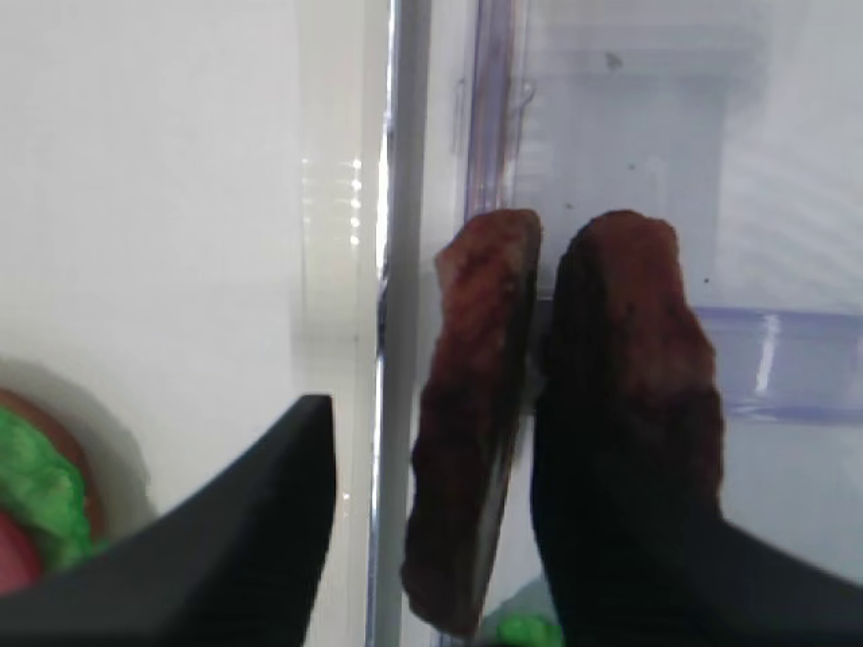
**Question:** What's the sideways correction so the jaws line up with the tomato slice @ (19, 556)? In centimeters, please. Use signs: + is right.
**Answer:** -11.3

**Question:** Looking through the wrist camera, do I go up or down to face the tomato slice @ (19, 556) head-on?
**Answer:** down

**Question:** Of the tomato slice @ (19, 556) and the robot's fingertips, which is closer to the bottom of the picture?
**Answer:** the tomato slice @ (19, 556)

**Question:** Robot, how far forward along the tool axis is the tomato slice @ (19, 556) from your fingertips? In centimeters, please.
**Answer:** 3.8

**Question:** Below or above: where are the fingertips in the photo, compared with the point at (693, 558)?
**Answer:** above

